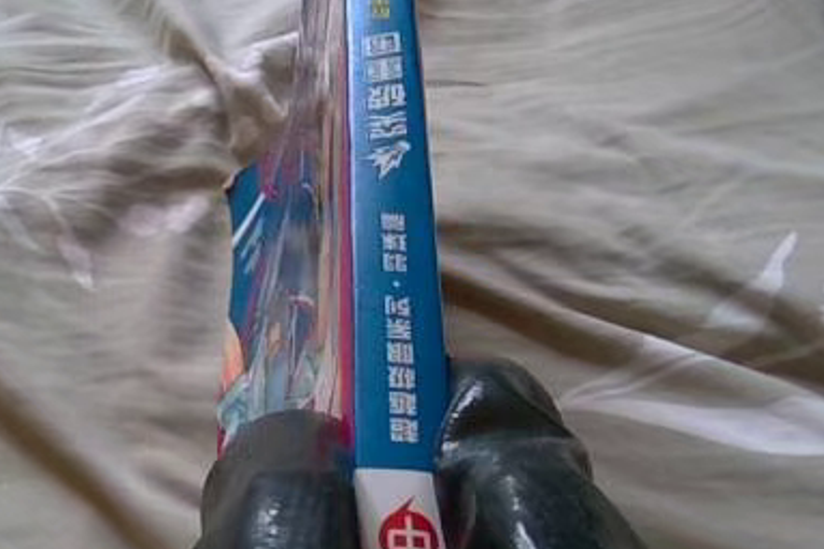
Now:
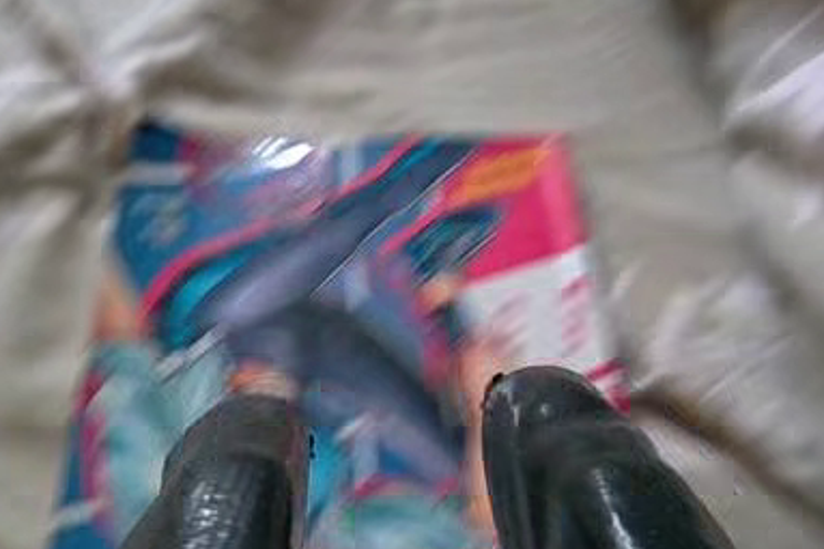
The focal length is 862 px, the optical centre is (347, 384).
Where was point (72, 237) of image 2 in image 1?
[213, 229]
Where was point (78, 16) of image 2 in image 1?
[198, 11]
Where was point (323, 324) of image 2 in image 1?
moved
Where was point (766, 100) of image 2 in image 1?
out of view
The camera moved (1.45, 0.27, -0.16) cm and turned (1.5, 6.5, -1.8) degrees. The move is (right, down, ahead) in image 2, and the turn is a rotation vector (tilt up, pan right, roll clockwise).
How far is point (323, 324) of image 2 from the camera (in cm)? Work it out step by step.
In image 1: it moved, so can't triangulate
Depth ≈ 25.7 cm
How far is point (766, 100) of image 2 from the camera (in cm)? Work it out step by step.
In image 1: out of view, so can't triangulate
Depth ≈ 26.4 cm
